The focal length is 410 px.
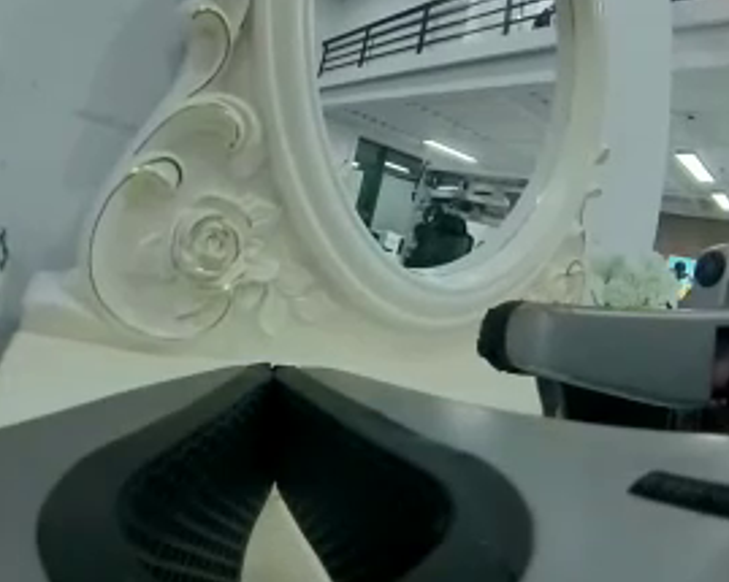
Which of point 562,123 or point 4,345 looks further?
point 562,123

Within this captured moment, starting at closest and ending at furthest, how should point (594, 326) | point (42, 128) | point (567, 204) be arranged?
point (594, 326), point (42, 128), point (567, 204)

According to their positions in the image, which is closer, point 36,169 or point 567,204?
point 36,169

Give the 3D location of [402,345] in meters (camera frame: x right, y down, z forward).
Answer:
(0.040, 0.057, 0.449)

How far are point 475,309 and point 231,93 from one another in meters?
0.351

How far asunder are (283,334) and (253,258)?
0.254 ft

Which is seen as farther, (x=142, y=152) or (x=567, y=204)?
(x=567, y=204)

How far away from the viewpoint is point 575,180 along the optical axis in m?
0.562

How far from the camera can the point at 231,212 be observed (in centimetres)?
28.3

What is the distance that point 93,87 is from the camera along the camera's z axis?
0.243 metres

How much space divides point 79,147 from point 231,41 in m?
0.149

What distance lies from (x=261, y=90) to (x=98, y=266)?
17.4 centimetres

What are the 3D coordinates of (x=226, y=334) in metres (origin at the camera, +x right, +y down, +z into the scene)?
(-0.110, 0.039, 0.329)

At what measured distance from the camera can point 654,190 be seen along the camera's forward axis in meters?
0.951

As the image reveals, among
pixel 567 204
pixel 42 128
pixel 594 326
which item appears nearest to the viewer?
pixel 594 326

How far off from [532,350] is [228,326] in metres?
0.243

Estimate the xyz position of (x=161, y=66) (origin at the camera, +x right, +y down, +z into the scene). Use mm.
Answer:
(-163, -176, 266)

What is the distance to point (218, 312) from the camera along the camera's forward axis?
314 mm

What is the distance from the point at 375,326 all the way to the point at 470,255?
0.170m

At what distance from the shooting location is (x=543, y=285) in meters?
0.571

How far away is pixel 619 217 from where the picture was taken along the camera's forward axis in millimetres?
810

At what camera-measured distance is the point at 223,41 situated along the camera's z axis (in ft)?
0.780

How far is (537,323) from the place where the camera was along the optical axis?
0.149 m
